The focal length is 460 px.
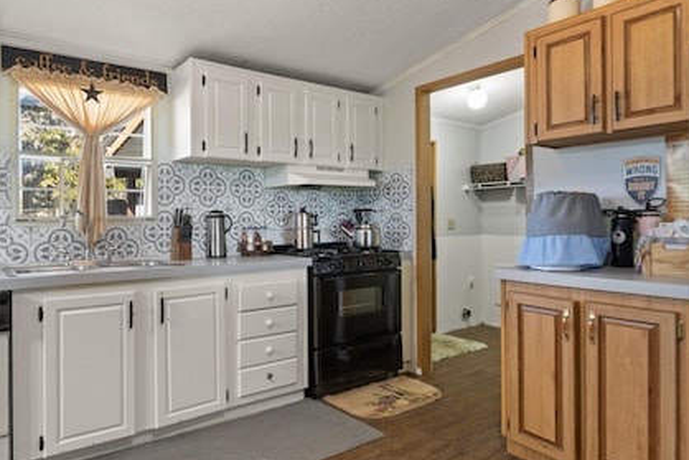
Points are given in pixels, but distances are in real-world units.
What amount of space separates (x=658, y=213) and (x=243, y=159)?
7.85ft

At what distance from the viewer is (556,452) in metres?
2.24

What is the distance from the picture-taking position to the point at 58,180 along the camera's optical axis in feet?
8.66

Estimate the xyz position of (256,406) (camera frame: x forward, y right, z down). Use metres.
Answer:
(2.84, -0.57, 1.12)

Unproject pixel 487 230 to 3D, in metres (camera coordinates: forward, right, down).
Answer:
(5.52, 1.60, 0.01)

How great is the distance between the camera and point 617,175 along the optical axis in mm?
2712

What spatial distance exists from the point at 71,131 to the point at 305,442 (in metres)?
2.34

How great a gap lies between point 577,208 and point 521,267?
382 mm

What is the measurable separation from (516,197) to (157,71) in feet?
12.6

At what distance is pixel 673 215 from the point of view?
250 cm

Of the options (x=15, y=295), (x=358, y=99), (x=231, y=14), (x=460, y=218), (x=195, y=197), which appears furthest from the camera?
(x=460, y=218)

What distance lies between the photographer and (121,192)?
2.91m

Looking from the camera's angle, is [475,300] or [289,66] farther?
[475,300]

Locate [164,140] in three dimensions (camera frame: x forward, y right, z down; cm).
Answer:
(307, -127, -62)

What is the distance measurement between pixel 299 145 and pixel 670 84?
216cm

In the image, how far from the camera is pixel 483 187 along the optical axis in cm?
522

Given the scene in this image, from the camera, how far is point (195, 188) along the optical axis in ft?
10.6

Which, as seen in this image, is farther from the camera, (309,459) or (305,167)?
(305,167)

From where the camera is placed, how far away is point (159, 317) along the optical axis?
236 centimetres

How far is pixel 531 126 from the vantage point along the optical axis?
268cm

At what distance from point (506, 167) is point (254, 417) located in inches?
143

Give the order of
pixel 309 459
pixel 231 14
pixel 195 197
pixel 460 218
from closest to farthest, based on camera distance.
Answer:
1. pixel 309 459
2. pixel 231 14
3. pixel 195 197
4. pixel 460 218
